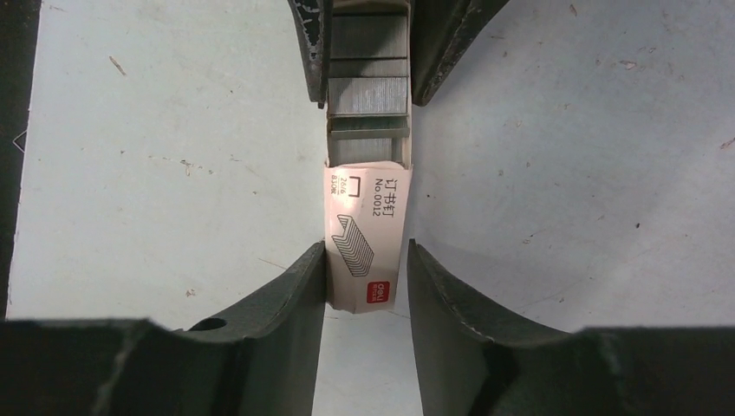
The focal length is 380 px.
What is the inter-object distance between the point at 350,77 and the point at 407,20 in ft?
0.08

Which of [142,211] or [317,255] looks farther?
[142,211]

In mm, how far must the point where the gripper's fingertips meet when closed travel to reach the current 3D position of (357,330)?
46

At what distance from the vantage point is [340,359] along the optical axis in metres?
0.18

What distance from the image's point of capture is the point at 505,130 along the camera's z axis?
13.9 cm

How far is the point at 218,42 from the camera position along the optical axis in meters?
0.12

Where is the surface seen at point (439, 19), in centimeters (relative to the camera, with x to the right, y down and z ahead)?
(1.8, -4.9, 9.6)

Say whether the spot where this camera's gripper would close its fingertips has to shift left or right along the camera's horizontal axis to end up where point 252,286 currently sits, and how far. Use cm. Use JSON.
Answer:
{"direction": "left", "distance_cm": 5.0}

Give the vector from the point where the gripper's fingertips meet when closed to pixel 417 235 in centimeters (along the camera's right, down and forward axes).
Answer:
(2.1, -0.6, 0.5)

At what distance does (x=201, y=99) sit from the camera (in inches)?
5.19

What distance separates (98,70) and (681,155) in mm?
218

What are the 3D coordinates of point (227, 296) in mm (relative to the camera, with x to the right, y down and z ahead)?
(-63, 39, 164)

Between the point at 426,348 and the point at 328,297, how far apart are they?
0.175 ft

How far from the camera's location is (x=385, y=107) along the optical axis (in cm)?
12.0

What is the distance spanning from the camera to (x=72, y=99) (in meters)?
0.13

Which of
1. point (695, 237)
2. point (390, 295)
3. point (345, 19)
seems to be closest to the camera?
point (345, 19)

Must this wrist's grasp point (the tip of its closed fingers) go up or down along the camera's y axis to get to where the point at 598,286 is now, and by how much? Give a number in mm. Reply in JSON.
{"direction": "down", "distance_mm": 19}

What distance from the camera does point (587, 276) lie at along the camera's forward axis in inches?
6.50

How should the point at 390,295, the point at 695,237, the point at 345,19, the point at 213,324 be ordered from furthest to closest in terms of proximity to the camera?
1. the point at 695,237
2. the point at 390,295
3. the point at 345,19
4. the point at 213,324

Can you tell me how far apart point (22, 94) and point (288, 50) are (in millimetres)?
109

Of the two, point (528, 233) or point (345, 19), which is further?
point (528, 233)

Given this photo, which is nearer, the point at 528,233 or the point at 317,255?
the point at 317,255

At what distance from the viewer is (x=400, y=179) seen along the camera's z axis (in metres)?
0.12

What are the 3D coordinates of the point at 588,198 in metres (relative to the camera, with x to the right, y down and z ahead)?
(0.089, -0.004, 0.151)

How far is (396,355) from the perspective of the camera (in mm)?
179

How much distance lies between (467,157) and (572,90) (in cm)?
4.4

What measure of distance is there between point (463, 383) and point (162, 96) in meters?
0.13
